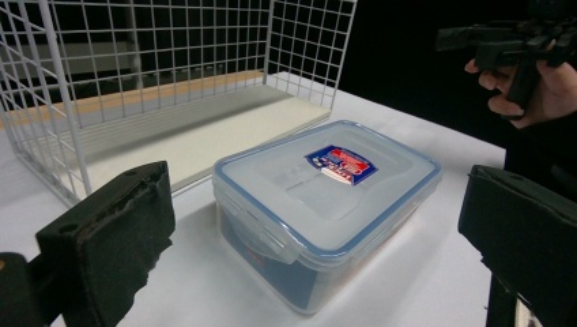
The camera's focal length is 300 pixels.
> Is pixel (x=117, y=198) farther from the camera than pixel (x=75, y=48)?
no
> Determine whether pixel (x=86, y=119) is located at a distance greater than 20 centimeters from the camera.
yes
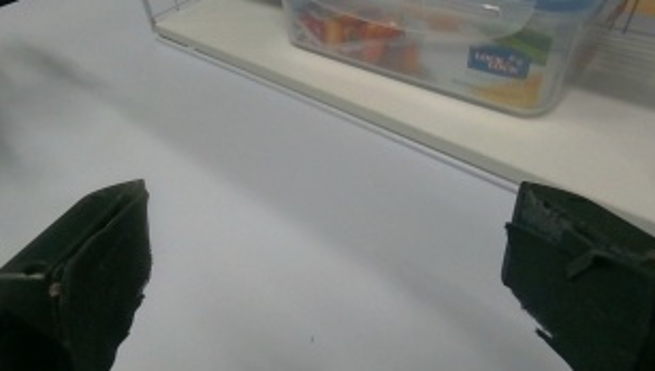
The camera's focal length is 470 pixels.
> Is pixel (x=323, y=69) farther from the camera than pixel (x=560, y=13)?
yes
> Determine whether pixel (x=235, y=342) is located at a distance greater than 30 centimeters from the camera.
no
